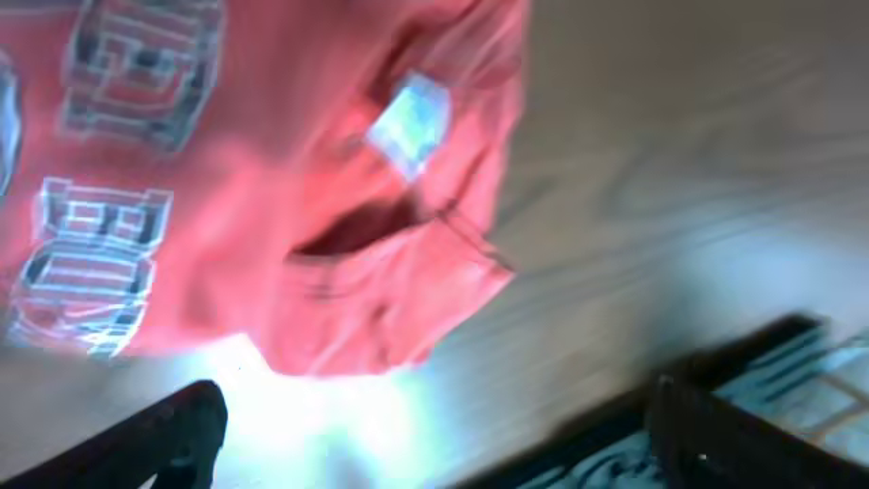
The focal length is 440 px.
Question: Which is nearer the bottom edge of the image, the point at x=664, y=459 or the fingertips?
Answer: The point at x=664, y=459.

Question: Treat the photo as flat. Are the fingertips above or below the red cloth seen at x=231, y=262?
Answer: Below.

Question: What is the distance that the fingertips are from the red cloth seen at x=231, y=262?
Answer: 118 millimeters.

